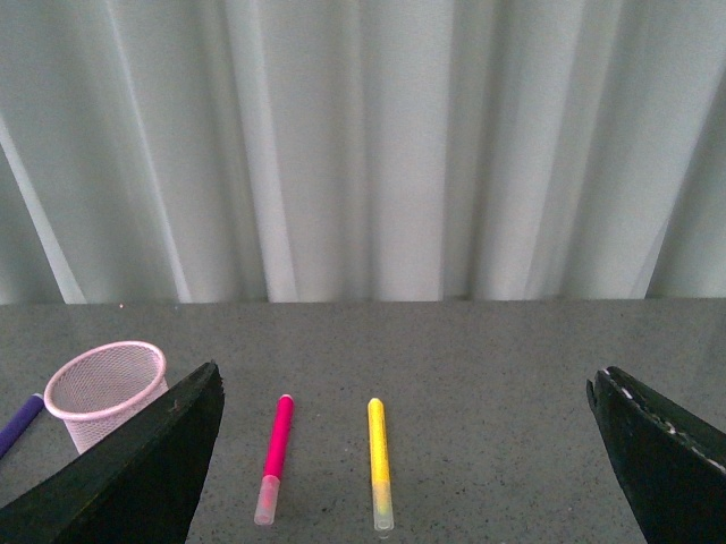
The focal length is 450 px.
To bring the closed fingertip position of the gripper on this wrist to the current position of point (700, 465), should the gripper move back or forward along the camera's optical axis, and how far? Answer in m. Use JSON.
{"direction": "back", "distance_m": 0.030}

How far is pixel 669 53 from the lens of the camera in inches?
19.65

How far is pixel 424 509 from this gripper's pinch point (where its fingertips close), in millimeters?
316

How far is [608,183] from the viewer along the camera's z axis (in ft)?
1.930

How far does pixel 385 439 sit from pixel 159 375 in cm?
20.7

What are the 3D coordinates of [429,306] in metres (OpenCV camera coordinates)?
(0.092, 0.041, 0.631)

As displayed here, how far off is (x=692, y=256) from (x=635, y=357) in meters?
0.216

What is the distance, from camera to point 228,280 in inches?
26.42

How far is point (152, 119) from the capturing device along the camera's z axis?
0.515 m

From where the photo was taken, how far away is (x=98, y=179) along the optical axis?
0.589 meters

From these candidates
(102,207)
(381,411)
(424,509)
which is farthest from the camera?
(102,207)

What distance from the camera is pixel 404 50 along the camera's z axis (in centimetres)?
49.6

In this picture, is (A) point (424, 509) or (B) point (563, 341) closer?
(A) point (424, 509)

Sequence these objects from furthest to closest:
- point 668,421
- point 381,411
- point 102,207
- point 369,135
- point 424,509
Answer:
point 102,207 > point 369,135 > point 381,411 > point 424,509 > point 668,421

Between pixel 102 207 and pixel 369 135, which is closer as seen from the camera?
pixel 369 135

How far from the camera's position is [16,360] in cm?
54.6

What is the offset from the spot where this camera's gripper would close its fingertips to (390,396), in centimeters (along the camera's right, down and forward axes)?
(2.1, 10.4, 38.0)

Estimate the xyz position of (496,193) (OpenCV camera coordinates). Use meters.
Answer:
(0.176, -0.112, 0.597)

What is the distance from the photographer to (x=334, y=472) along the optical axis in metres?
0.398

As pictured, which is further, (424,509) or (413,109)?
(413,109)

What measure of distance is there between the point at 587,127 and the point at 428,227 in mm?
228

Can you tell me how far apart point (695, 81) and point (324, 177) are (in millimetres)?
438

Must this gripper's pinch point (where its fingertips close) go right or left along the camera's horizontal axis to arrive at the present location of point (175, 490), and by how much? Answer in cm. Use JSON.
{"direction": "left", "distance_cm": 4.2}

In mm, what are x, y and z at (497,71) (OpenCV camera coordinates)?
(157, -242, 527)

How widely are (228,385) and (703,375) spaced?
53.3 centimetres

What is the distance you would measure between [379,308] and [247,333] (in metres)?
0.180

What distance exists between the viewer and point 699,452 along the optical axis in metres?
0.070
